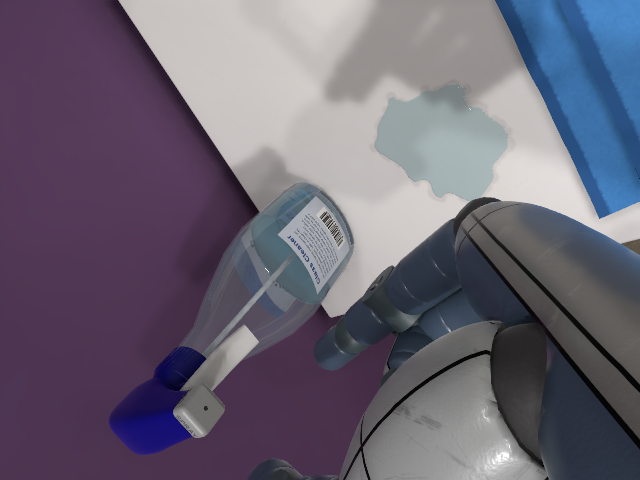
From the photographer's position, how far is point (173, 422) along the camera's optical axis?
23.7cm

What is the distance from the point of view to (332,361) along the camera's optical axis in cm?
18.1

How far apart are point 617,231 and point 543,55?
13.5cm

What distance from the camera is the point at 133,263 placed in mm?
380

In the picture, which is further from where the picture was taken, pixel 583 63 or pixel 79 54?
pixel 79 54

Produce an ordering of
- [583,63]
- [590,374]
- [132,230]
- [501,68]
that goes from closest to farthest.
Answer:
[590,374] < [583,63] < [501,68] < [132,230]

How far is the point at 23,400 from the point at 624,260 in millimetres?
328

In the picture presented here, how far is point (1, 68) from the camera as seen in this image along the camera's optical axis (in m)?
0.348

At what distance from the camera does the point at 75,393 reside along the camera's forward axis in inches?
12.68

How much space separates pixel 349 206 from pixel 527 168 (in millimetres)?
148

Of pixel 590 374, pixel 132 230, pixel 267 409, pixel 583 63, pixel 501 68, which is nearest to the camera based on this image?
pixel 590 374

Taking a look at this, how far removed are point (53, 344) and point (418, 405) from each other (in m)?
0.306

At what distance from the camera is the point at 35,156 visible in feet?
1.140

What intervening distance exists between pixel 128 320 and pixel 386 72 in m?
0.259

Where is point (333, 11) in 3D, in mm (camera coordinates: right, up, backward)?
(10, 162, -355)

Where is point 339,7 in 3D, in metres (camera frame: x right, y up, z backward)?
(0.014, 0.163, -0.352)

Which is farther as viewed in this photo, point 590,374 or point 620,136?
point 620,136

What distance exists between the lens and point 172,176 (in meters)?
0.431

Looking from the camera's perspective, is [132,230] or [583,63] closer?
[583,63]

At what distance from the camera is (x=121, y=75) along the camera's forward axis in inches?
16.62

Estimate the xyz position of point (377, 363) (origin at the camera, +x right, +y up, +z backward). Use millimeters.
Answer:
(66, -141, -573)

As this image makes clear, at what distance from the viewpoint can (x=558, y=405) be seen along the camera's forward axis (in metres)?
0.067

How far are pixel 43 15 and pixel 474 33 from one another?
320 millimetres
